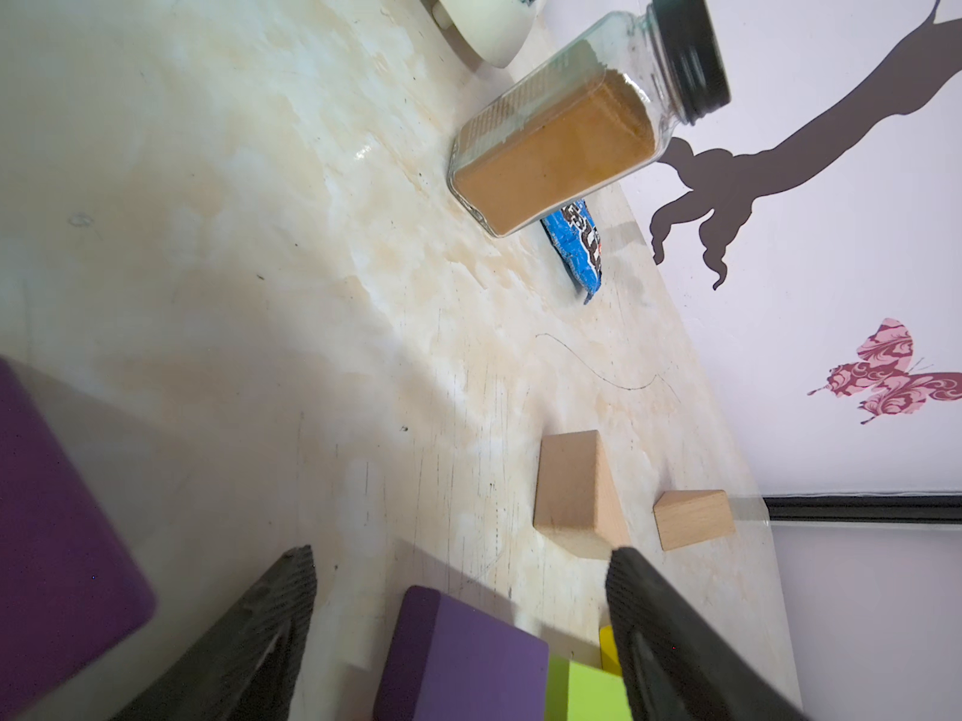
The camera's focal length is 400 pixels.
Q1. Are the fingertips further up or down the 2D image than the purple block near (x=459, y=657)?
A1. Up.

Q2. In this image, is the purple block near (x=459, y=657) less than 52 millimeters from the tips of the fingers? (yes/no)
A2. Yes.

